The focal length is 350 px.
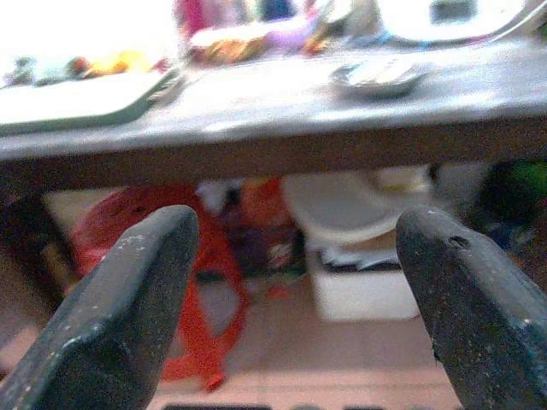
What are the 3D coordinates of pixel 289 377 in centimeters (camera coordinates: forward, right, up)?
(91.3, 2.9, -45.6)

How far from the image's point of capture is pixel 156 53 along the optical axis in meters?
0.836

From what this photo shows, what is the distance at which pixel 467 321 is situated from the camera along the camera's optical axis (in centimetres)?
6.9

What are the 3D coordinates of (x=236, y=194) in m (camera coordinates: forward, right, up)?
(1.121, -0.135, 0.036)

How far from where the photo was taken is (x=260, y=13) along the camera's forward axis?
96.0 centimetres

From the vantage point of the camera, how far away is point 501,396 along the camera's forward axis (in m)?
0.061

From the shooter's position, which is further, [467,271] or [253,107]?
[253,107]

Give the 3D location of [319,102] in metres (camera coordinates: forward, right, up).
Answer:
(0.497, 0.059, 0.147)

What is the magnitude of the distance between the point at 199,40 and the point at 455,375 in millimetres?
855

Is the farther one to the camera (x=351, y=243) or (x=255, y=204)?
(x=255, y=204)

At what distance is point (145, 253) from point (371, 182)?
1020 millimetres

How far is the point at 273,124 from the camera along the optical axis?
44.7 centimetres

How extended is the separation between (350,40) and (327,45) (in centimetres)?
6.8

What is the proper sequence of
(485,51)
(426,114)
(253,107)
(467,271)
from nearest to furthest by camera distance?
(467,271) → (426,114) → (253,107) → (485,51)

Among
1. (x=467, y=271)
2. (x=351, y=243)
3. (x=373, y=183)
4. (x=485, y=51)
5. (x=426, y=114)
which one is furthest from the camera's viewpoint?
(x=373, y=183)

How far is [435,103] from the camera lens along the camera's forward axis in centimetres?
44.2

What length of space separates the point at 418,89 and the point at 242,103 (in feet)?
0.858

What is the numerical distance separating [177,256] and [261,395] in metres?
0.933

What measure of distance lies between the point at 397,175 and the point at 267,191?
1.304 ft

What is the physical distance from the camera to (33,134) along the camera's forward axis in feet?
1.650

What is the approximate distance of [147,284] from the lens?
0.216ft

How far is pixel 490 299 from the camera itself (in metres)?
0.063
